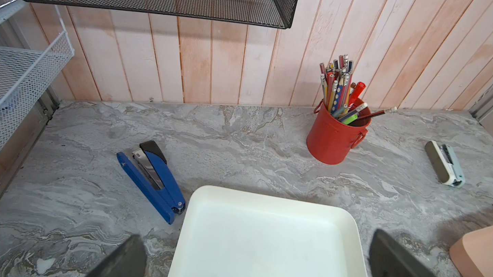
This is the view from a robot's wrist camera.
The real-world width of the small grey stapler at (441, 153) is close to 52 mm.
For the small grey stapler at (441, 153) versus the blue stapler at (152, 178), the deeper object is the small grey stapler.
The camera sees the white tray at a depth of 348 mm.
